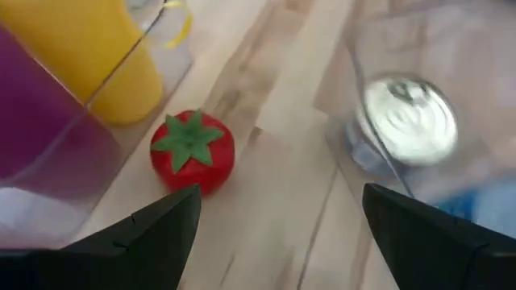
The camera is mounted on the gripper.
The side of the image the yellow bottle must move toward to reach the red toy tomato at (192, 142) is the right.
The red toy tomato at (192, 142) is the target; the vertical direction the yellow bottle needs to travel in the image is down.
